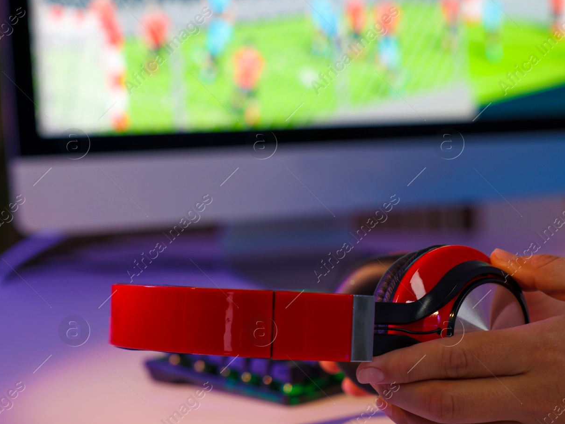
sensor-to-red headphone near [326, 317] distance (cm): 39.7
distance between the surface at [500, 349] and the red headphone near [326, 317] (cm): 8.2
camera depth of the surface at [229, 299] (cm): 39.3
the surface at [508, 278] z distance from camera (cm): 44.8
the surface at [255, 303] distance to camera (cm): 39.3
